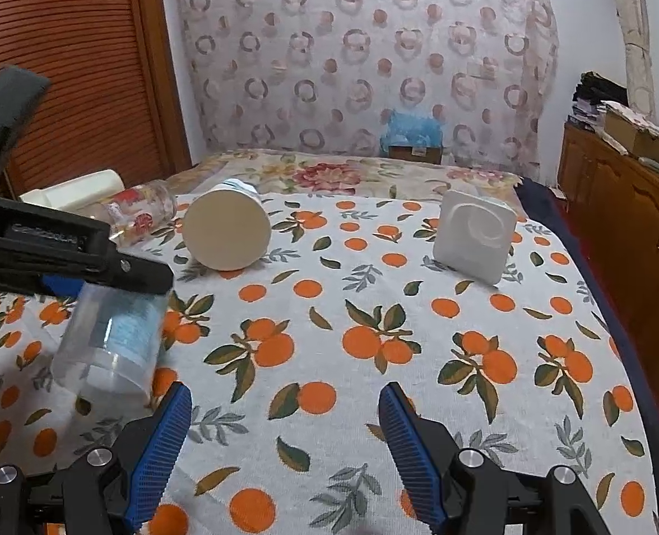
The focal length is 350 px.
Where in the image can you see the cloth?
[343,350]

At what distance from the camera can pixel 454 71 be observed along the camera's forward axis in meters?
1.694

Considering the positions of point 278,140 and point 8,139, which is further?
point 278,140

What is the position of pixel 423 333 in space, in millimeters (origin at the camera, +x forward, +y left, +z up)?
(214, -61, -41)

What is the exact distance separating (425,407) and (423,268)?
0.433 feet

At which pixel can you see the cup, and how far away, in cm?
[108,339], 13.7 cm

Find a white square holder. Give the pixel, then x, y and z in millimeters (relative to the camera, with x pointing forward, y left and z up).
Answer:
(475, 238), at (253, -114, 24)

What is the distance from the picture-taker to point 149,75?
1.096 m

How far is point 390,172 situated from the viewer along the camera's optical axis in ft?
4.190

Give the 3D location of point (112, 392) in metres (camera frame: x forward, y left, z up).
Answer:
(0.136, 0.104, -0.059)

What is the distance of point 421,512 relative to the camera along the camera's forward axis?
0.069 metres

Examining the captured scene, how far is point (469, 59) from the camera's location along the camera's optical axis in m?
1.619

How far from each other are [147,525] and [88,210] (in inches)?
11.37

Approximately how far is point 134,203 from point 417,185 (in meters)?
1.029

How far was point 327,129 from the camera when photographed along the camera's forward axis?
206.6 cm

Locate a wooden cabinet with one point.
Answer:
(635, 238)

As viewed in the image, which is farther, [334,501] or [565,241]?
[565,241]

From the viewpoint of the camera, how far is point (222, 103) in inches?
81.10

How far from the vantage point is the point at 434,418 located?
0.161 metres

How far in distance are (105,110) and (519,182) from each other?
5.179ft

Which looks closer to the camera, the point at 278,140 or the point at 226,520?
the point at 226,520
